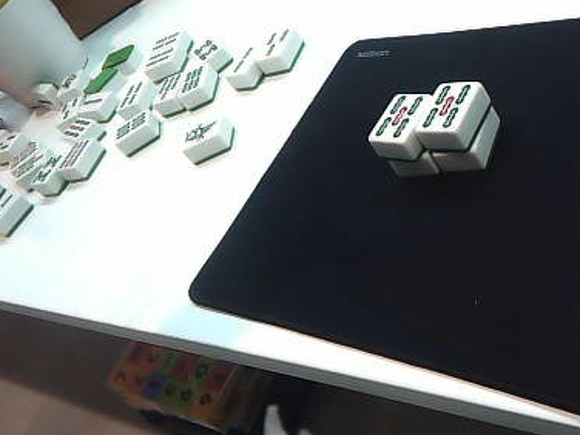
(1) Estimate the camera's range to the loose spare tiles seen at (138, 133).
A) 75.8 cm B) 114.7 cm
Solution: A) 75.8 cm
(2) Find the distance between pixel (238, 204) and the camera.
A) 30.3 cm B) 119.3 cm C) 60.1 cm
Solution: C) 60.1 cm
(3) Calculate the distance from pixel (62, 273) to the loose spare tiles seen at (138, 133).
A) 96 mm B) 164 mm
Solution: B) 164 mm
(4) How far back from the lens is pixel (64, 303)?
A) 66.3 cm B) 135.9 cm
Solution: A) 66.3 cm
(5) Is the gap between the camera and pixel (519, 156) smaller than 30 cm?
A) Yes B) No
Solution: B) No
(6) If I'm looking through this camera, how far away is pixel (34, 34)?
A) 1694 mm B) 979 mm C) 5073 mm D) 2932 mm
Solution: B) 979 mm
